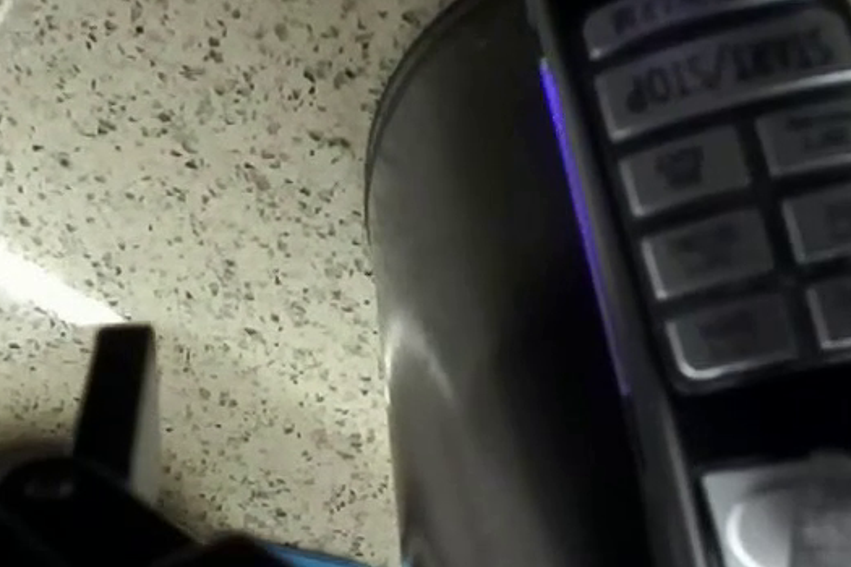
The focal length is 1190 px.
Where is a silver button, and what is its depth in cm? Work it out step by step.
Location: (712, 253)
Endpoints: (647, 269), (767, 238)
Apparent span = sqrt((767 - 647)**2 + (269 - 238)**2) = 124 px
Physical span ~ 1.4 cm
Distance from the camera = focal length * physical span / apparent span = 1190 * 1.4 / 124 = 13.4 cm
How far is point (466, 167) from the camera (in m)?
0.278
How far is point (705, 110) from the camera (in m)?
0.142
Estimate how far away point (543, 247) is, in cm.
23.6
